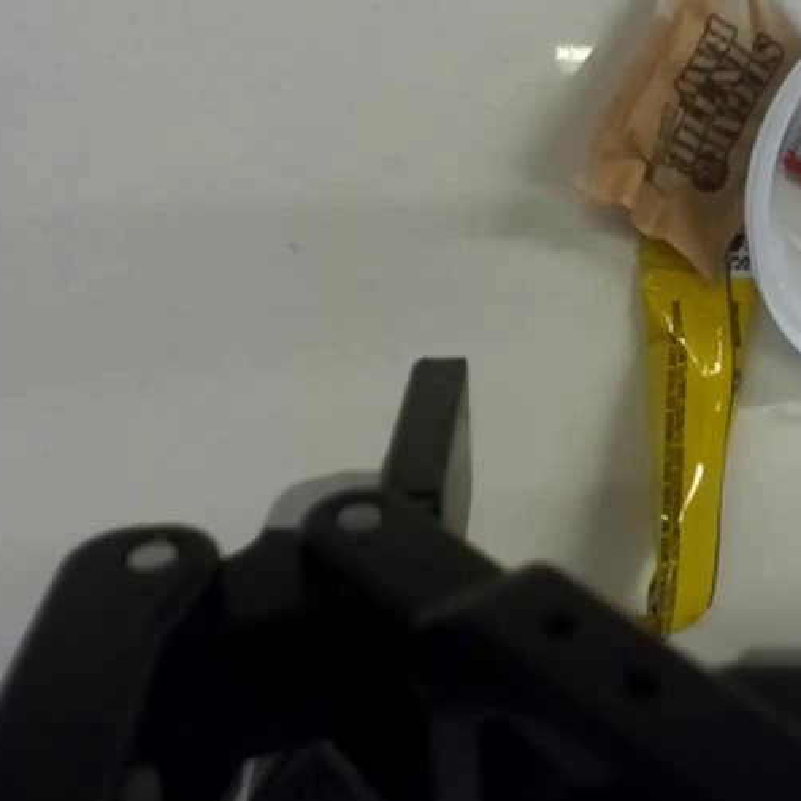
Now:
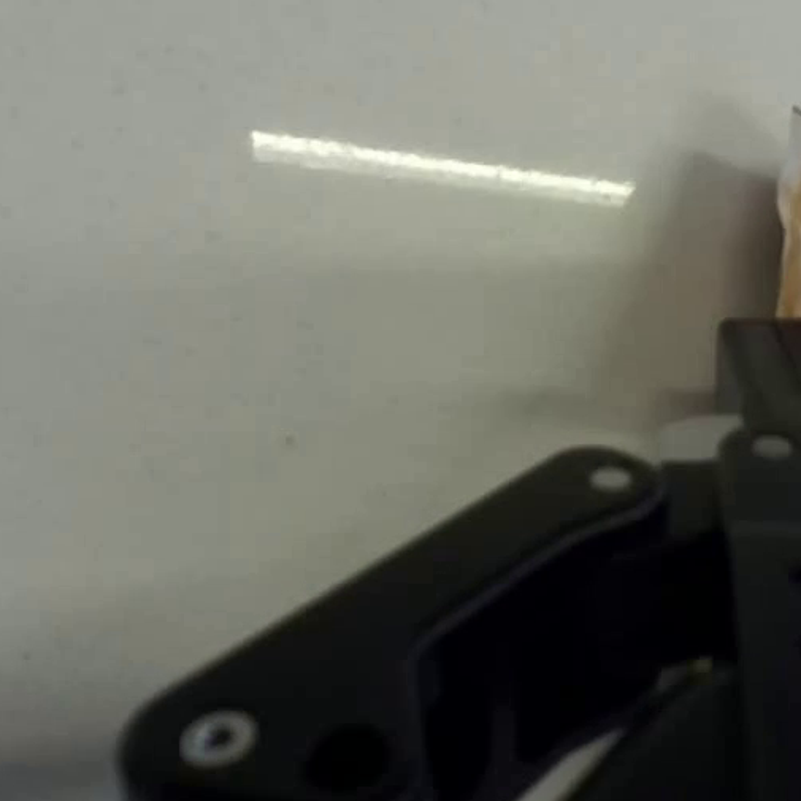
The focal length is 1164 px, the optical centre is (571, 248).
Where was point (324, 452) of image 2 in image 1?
[333, 240]
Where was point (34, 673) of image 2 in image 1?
[163, 387]
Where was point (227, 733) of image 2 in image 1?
on the gripper
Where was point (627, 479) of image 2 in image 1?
on the gripper
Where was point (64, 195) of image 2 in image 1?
[128, 79]
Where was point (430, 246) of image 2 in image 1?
[387, 89]
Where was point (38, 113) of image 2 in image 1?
[103, 27]
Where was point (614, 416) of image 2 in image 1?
[560, 205]
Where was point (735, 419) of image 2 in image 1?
on the gripper
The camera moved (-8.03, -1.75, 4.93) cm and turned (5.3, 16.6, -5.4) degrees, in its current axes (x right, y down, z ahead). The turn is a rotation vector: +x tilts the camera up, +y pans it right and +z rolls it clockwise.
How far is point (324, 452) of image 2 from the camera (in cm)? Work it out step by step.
Match in image 1: (333, 240)
Lens distortion: small
With the camera's turn undone = (333, 240) rotated by (-5.3, -16.6, 5.4) degrees = (-56, 311)
Disparity in x = -56 - 324 = -380 px
Pixels from centre = -56 - 571 = -627 px
Depth = (focal length * move right - pixels from centre * move ahead) / disparity = (1164 * (-8.03) - (-627) * 4.93) / (-380) = (-9346.92 - (-3091.11)) / (-380) = -6255.81 / (-380) = 16.5 cm
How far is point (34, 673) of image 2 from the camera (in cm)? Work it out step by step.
Match in image 1: (163, 387)
Lens distortion: small
With the camera's turn undone = (163, 387) rotated by (-5.3, -16.6, 5.4) degrees = (-303, 467)
Disparity in x = -303 - 34 = -337 px
Pixels from centre = -303 - 571 = -874 px
Depth = (focal length * move right - pixels from centre * move ahead) / disparity = (1164 * (-8.03) - (-874) * 4.93) / (-337) = (-9346.92 - (-4308.82)) / (-337) = -5038.1 / (-337) = 14.9 cm
